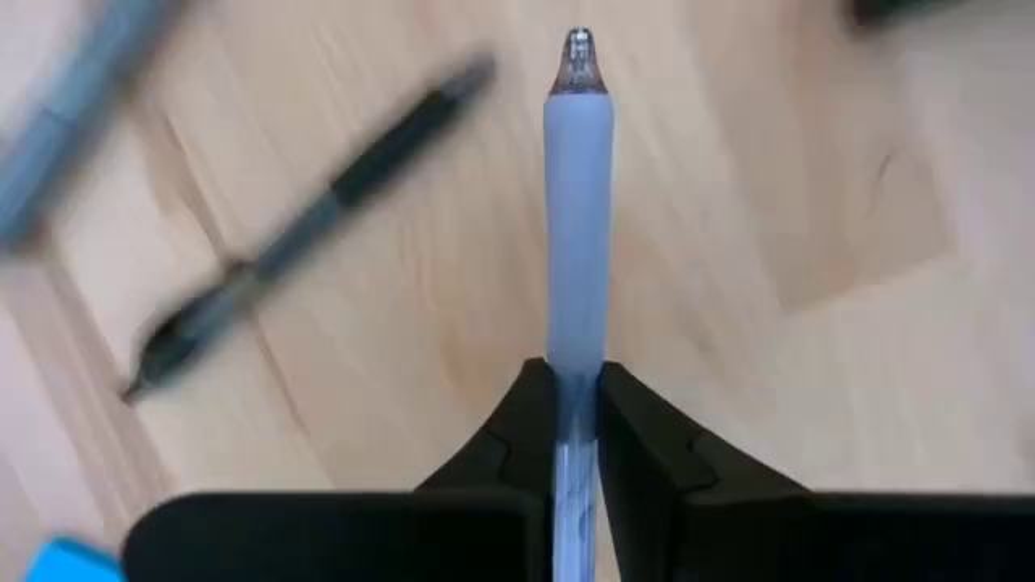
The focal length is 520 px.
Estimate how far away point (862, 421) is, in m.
0.146
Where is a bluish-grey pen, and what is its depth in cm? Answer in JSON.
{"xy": [120, 39], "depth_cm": 13.9}
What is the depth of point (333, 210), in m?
0.143
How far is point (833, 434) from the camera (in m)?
0.147
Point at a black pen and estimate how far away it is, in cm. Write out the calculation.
Location: (191, 328)
Opposite edges: (123, 391), (487, 56)
Size in the image = sqrt((487 - 123)**2 + (391 - 56)**2) = 495 px
Physical size ~ 14.6 cm
Depth = focal length * physical size / size in the image = 520 * 14.6 / 495 = 15.3 cm
